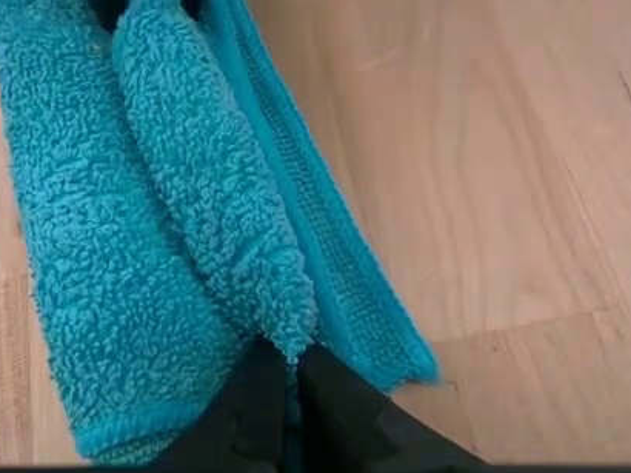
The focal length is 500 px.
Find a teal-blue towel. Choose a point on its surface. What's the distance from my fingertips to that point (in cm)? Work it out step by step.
Where the fingertips would meet: pixel (298, 361), depth ~ 10.9 cm
Teal-blue towel: pixel (197, 248), depth ~ 10.3 cm
Forward = object depth - fingertip depth = 10.3 - 10.9 = -0.6 cm
Right of the fingertips ~ -2.1 cm
Down from the fingertips ~ -2.4 cm
Straight-line distance = sqrt(forward**2 + right**2 + down**2) = sqrt((-0.6)**2 + (-2.1)**2 + (-2.4)**2) = 3.2 cm
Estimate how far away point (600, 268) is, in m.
0.10
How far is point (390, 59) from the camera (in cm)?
12.6
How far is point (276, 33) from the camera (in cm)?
13.8
